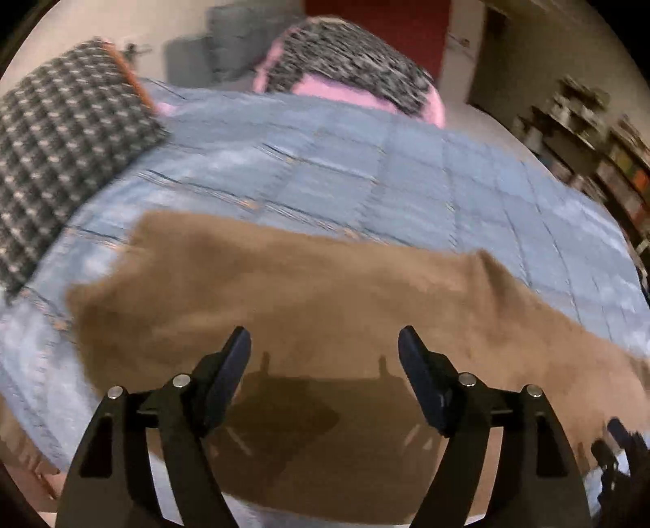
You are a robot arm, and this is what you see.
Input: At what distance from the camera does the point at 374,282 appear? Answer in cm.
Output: 19.6 centimeters.
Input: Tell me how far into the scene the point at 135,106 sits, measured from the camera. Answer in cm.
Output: 30.6 centimeters.
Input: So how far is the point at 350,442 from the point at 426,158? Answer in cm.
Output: 50.0 centimeters.
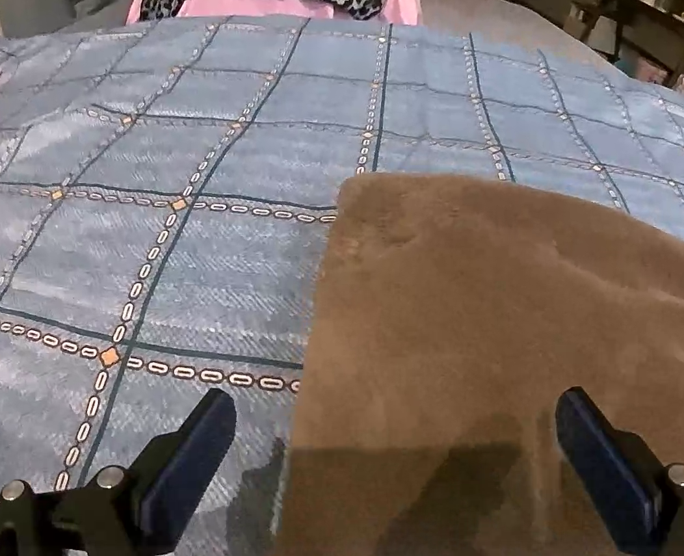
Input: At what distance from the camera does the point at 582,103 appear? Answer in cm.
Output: 47.8 centimeters.
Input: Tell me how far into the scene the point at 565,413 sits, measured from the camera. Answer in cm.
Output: 9.5 centimeters.
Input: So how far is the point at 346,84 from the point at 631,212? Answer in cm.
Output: 35.4 centimeters.
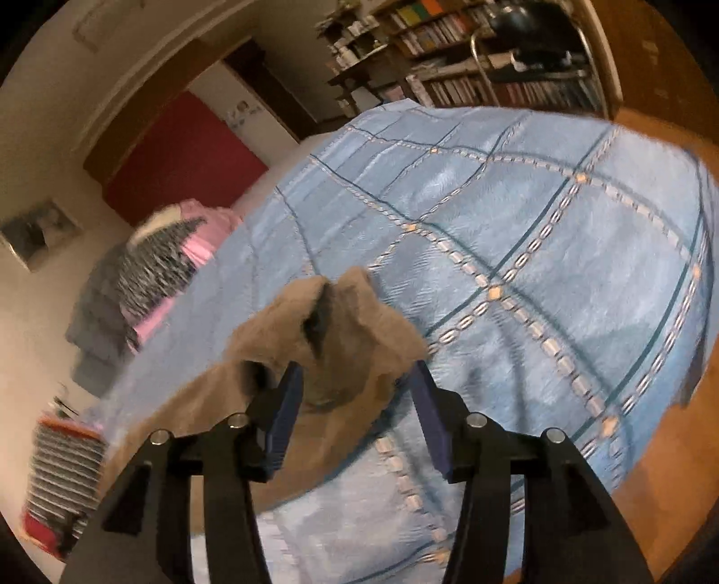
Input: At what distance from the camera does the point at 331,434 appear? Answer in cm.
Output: 17.3 centimeters.
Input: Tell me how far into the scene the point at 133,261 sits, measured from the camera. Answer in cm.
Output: 115.9 centimeters.
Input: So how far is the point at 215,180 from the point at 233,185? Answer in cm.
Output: 25.2 centimeters.
